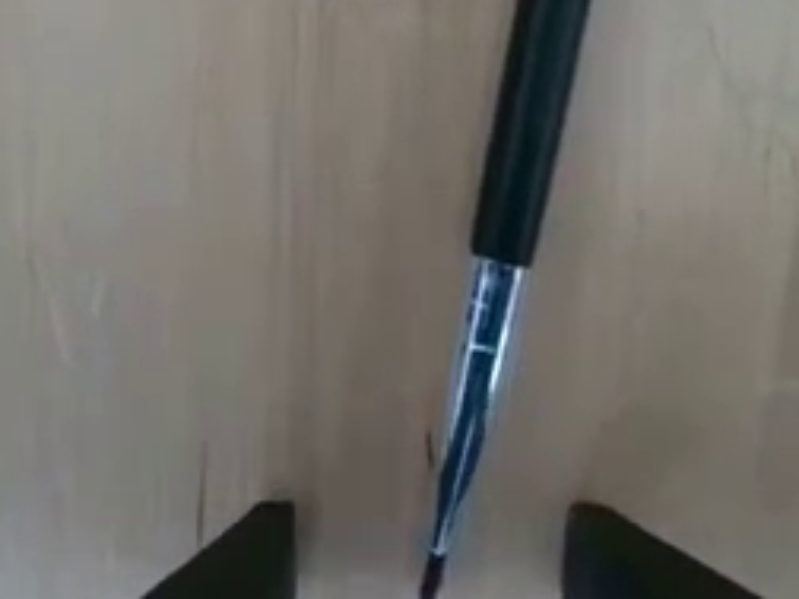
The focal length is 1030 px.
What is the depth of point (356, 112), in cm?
8.1
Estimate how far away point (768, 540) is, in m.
0.093
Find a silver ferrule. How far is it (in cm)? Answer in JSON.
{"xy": [480, 378], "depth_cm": 8.8}
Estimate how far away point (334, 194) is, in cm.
8.4
